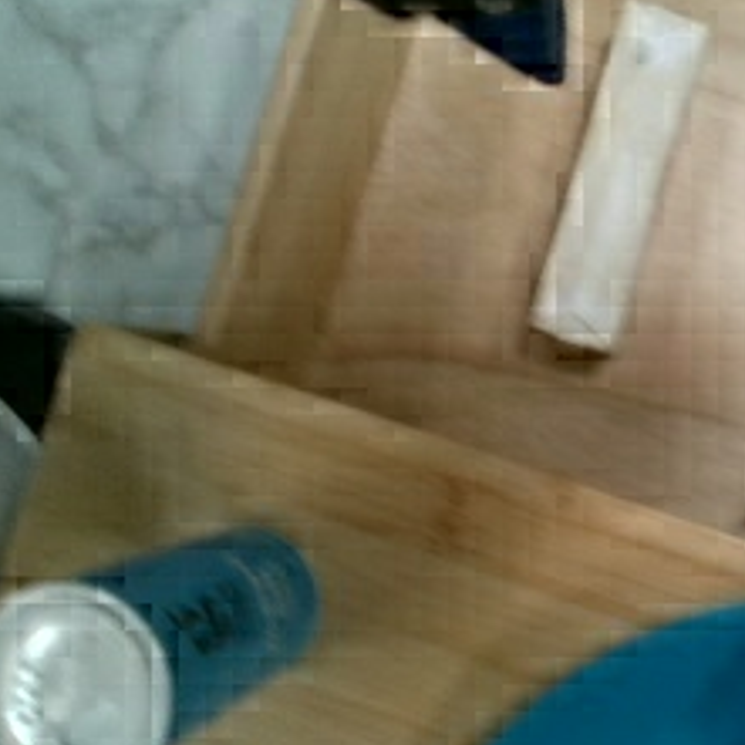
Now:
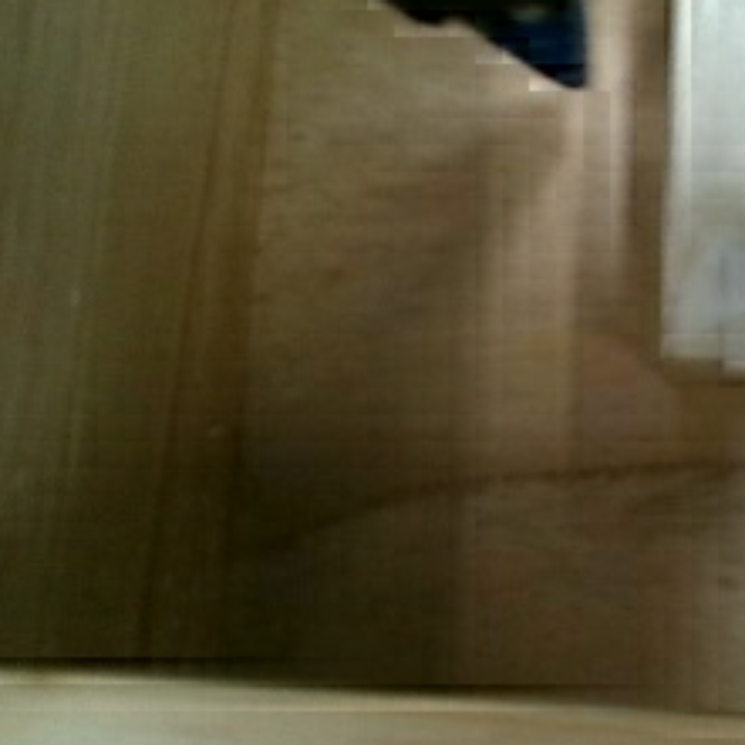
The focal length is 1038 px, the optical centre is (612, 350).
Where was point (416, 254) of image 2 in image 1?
[437, 241]
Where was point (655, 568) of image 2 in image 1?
[511, 420]
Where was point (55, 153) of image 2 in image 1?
[298, 188]
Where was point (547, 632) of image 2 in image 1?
[453, 436]
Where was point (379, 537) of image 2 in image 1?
[386, 372]
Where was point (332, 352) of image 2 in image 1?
[385, 278]
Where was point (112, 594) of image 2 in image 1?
[271, 365]
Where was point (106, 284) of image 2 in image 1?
[300, 238]
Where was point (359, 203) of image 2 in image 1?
[416, 208]
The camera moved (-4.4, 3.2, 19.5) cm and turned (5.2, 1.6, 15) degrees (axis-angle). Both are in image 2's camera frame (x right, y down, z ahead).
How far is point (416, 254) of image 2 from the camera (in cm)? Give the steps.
In image 1: (437, 241)
Lens distortion: small
With the camera's turn undone = (437, 241) rotated by (-5.2, -1.6, -15) degrees = (398, 387)
Disparity in y = 387 - 254 = 133 px
Pixels from centre = 387 - 350 = 37 px
Depth = (focal length * move down - pixels from centre * move ahead) / disparity = (1038 * 3.2 - 37 * 19.5) / 133 = (3321.6 - 721.5) / 133 = 2600.1 / 133 = 19.5 cm
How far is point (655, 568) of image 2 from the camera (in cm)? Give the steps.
In image 1: (511, 420)
Lens distortion: small
With the camera's turn undone = (511, 420) rotated by (-5.2, -1.6, -15) degrees = (515, 543)
Disparity in x = 515 - 655 = -140 px
Pixels from centre = 515 - 612 = -97 px
Depth = (focal length * move right - pixels from centre * move ahead) / disparity = (1038 * (-4.4) - (-97) * 19.5) / (-140) = (-4567.2 - (-1891.5)) / (-140) = -2675.7 / (-140) = 19.1 cm
